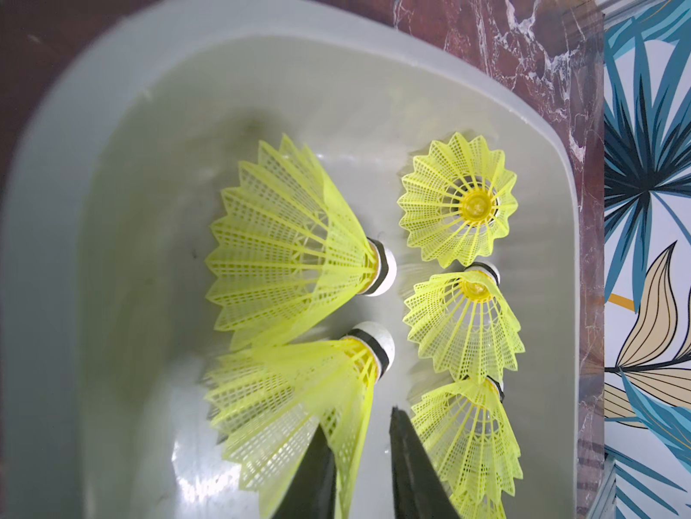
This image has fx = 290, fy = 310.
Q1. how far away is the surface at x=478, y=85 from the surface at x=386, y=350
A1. 115 mm

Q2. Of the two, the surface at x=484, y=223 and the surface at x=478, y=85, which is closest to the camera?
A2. The surface at x=478, y=85

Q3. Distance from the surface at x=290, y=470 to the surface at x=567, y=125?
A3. 436 mm

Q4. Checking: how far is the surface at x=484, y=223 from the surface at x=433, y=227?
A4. 29 mm

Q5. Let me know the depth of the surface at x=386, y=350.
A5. 140 mm

